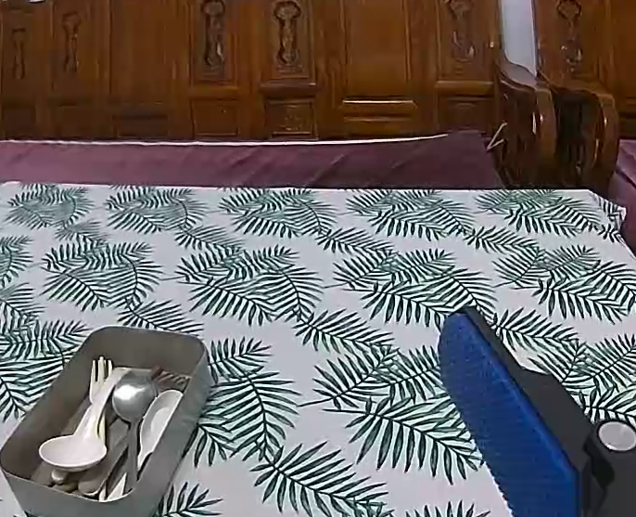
- how about the cloth at <395, 273>, is it farther than 100 cm from the camera
= no
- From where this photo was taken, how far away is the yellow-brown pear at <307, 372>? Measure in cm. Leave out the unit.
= not in the image
- how far away is the point at <14, 474> from the point at <253, 268>
Measure in cm. Leave out the unit.
= 42.3
- Now find how far the point at <10, 510> is from the point at <265, 132>. Measure in cm. Leave out the unit.
= 132.5
